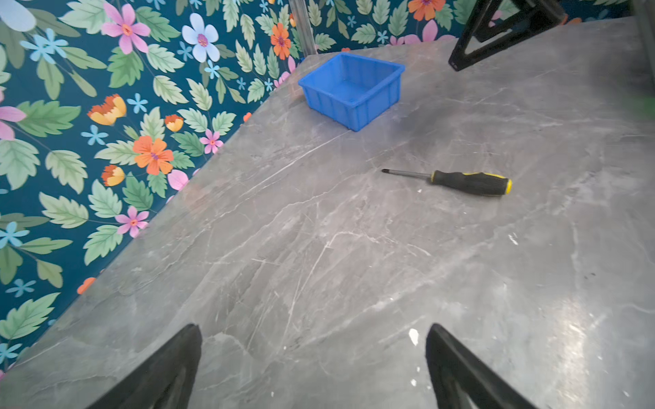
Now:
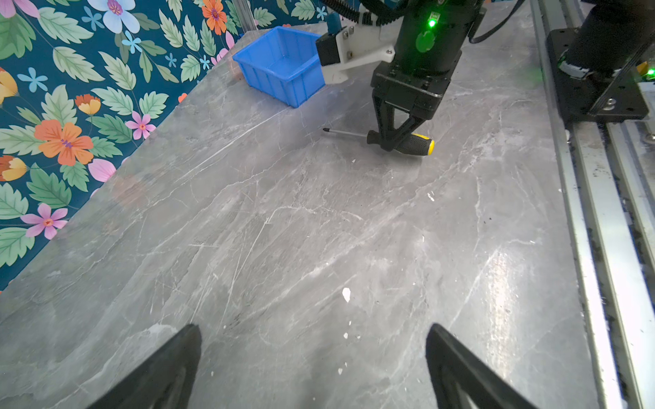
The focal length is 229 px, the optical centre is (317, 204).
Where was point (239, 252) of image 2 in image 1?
[300, 273]
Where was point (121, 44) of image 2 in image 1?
[204, 71]
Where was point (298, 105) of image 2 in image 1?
[359, 129]
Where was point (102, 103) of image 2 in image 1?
[184, 122]
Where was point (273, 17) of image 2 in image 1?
[333, 42]
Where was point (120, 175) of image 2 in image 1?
[192, 185]
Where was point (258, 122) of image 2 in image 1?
[319, 144]
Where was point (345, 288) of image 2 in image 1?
[412, 329]
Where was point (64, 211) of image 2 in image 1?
[146, 213]
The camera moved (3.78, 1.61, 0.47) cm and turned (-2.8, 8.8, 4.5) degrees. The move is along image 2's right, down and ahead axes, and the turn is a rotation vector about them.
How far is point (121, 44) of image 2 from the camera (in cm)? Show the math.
In image 1: (204, 71)
Lens distortion: small, but non-square pixels can throw off triangulation
Depth ≈ 46.8 cm
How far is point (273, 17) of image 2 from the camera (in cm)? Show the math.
In image 1: (333, 42)
Lens distortion: small, but non-square pixels can throw off triangulation
Depth ≈ 66.5 cm
